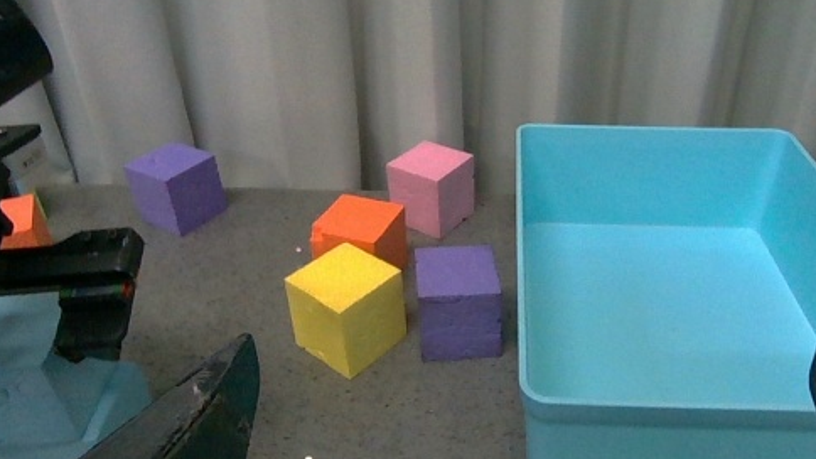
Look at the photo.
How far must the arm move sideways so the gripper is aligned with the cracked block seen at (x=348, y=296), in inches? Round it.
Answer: 3 inches to the left, more or less.
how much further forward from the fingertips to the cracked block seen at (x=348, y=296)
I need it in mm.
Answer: Estimated 284 millimetres.
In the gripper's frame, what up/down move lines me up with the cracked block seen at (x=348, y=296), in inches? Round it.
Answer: Go 8 inches down.
